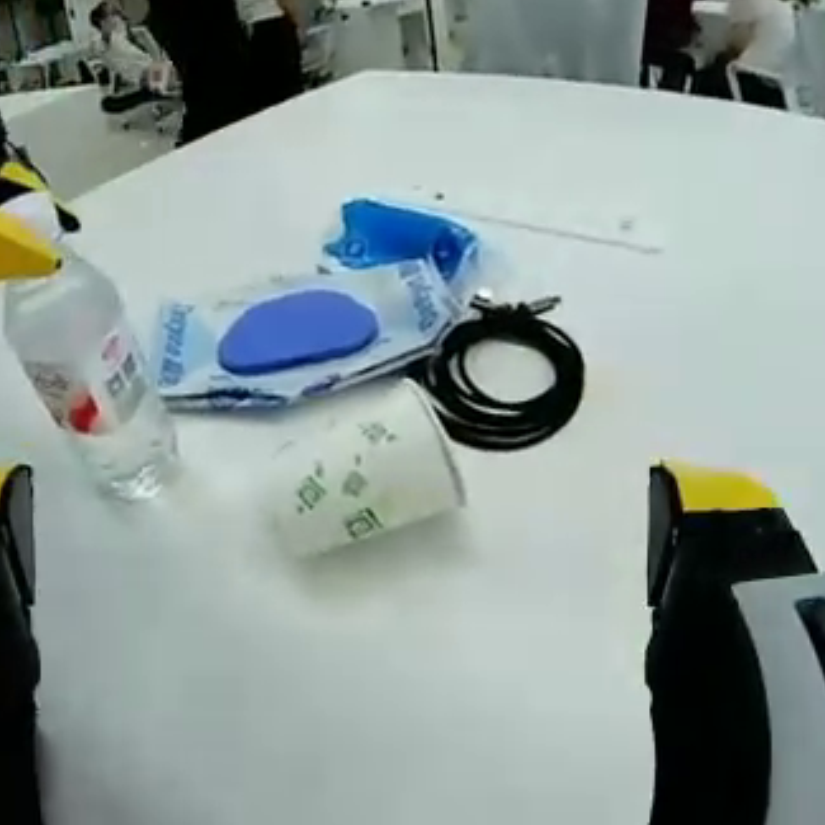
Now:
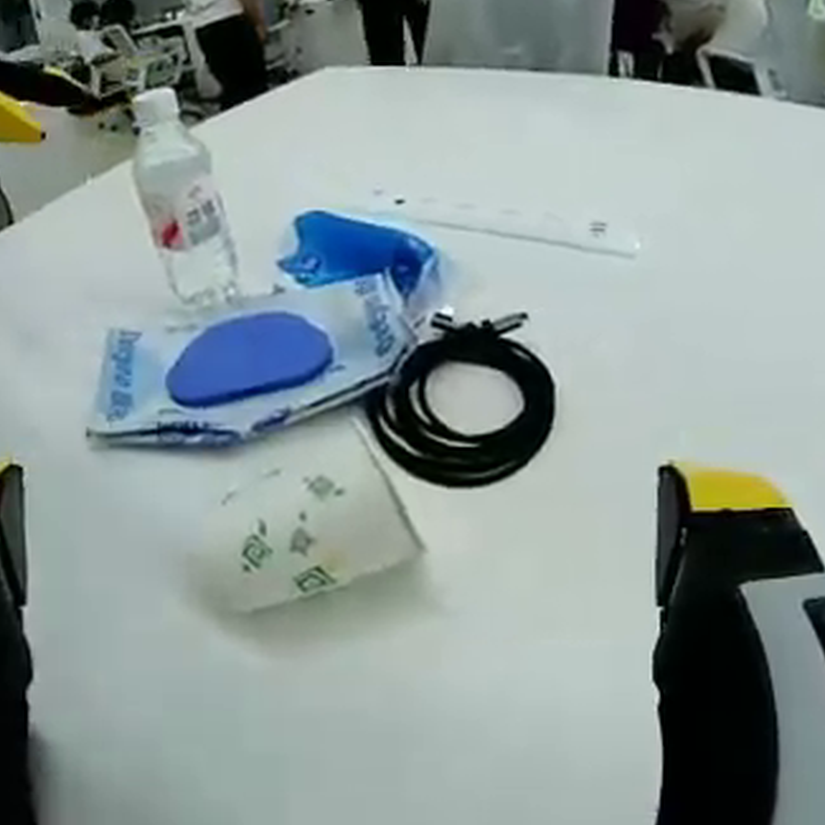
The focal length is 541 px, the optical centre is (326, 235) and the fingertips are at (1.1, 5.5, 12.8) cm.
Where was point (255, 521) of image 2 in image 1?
[311, 463]
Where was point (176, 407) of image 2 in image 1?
[226, 374]
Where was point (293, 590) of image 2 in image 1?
[342, 533]
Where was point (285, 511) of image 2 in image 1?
[339, 456]
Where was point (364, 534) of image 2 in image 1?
[413, 480]
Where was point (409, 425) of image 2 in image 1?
[450, 393]
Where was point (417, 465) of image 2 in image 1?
[457, 429]
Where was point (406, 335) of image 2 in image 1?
[449, 311]
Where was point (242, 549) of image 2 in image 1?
[298, 491]
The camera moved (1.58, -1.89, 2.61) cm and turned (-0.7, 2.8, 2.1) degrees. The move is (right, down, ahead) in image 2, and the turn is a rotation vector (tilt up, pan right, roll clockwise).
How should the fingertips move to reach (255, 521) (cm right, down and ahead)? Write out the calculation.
In image 1: (311, 463)
Lens distortion: too large to triangulate
Estimated depth ≈ 20.2 cm
Right of the camera ≈ -3.0 cm
Down from the camera ≈ 12.0 cm
From the fingertips = (right, down, depth) − fingertips = (-3.0, 12.0, 20.2) − (1.1, 5.5, 12.8) = (-4.1, 6.5, 7.4) cm
Between the fingers? no
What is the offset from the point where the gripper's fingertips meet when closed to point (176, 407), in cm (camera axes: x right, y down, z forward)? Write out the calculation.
In image 1: (226, 374)
Lens distortion: too large to triangulate
Estimated depth ≈ 34.2 cm
Right of the camera ≈ -10.2 cm
Down from the camera ≈ 11.6 cm
From the fingertips = (right, down, depth) − fingertips = (-10.2, 11.6, 34.2) − (1.1, 5.5, 12.8) = (-11.3, 6.1, 21.4) cm
Between the fingers? no
